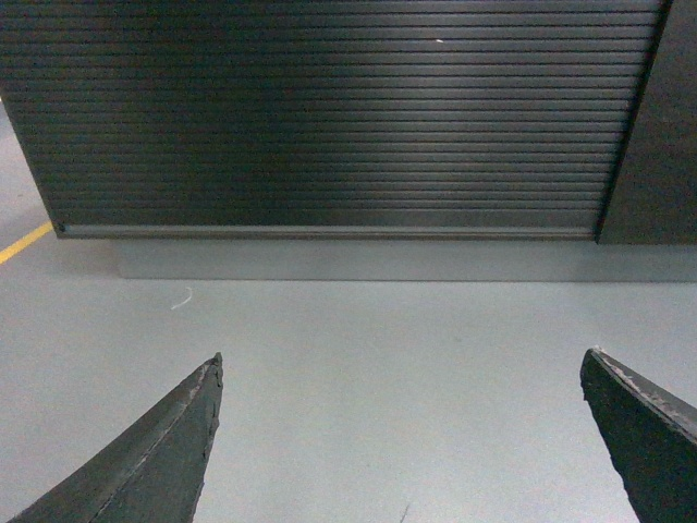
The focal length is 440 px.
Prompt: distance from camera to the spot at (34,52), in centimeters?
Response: 87.7 cm

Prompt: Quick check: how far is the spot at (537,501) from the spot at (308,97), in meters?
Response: 0.839 m

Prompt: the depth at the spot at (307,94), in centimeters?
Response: 89.7 cm

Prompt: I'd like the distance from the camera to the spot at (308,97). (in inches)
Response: 35.5 in

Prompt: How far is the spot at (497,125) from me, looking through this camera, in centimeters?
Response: 91.7 cm

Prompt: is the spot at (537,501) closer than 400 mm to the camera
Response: no

